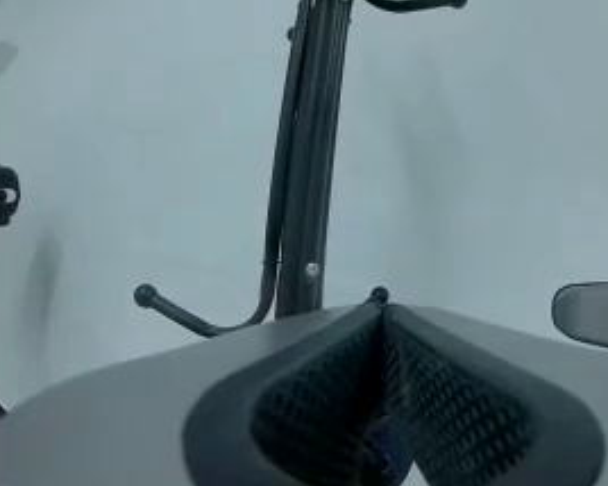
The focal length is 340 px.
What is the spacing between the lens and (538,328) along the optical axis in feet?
2.101

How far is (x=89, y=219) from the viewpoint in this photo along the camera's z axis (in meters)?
1.101

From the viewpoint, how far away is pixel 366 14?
73.3 centimetres

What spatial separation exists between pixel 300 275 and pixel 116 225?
924mm

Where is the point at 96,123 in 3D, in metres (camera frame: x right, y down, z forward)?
(-0.729, -0.362, 1.093)

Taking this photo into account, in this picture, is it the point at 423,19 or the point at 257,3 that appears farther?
the point at 257,3

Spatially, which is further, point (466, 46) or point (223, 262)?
point (223, 262)

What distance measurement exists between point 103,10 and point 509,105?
1.517 metres

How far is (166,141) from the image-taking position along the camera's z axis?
96.5cm

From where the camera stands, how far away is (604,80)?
0.537 meters

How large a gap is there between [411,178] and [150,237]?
2.396ft

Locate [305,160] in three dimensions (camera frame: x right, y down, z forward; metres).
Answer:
(0.000, -0.075, 0.312)

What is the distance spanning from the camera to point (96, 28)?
1132 millimetres

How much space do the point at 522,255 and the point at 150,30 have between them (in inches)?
50.98

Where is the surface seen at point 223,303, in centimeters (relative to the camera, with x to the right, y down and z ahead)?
(-20.0, 15.2, 90.0)

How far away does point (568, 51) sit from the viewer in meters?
0.561

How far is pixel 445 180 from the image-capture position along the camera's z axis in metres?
0.689

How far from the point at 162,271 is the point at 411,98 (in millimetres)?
798

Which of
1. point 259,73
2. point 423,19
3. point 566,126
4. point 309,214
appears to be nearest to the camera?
point 309,214

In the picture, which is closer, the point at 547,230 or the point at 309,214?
the point at 309,214

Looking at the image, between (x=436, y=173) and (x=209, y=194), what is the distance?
0.571 m

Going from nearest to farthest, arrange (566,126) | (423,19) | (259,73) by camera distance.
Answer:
(566,126) → (423,19) → (259,73)

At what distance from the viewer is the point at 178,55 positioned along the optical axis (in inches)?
37.73
